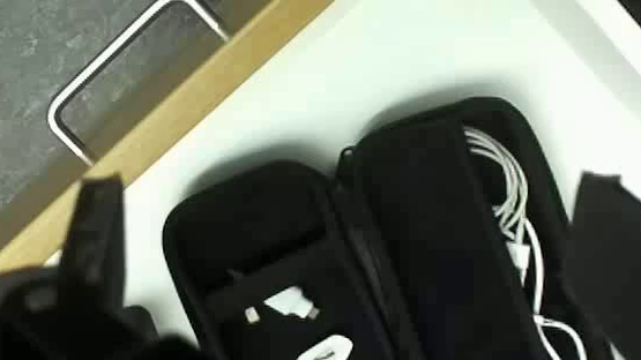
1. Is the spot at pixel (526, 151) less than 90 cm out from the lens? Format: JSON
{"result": true}
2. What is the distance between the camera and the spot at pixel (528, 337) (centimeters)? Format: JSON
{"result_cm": 53.9}
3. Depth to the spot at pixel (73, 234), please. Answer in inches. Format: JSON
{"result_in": 5.2}
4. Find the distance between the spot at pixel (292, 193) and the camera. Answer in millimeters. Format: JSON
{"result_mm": 506}
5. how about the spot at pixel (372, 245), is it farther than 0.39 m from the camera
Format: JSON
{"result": true}
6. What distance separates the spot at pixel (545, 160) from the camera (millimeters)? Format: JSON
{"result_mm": 522}
